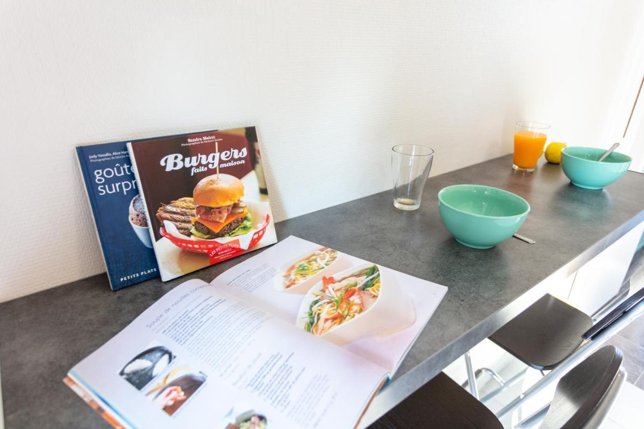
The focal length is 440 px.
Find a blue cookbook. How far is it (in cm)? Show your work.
Position in the image: (117, 213)
Opposite edges: (99, 144), (137, 282)
Apparent span = √((137 - 99)² + (282 - 144)²) = 143 px
Physical span ≈ 20.4 cm
Distance from the camera = focal length × physical span / apparent span = 440 × 20.4 / 143 = 62.8 cm
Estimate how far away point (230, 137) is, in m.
0.705
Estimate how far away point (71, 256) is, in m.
0.645
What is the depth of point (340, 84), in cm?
83.2
